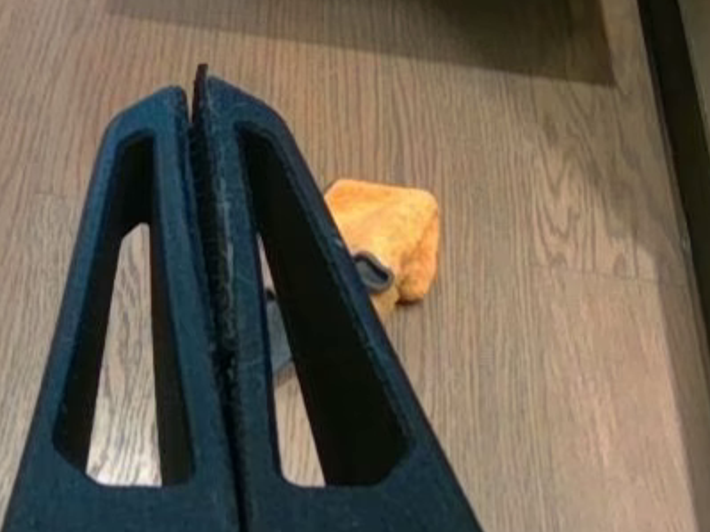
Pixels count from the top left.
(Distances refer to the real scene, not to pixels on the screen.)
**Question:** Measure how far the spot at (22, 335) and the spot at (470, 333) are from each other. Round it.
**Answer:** 33 cm

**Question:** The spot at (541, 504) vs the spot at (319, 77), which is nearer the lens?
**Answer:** the spot at (541, 504)

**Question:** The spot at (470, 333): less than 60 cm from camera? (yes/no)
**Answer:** no

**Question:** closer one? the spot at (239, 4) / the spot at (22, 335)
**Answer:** the spot at (22, 335)

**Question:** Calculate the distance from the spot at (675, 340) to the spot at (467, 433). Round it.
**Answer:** 19 cm

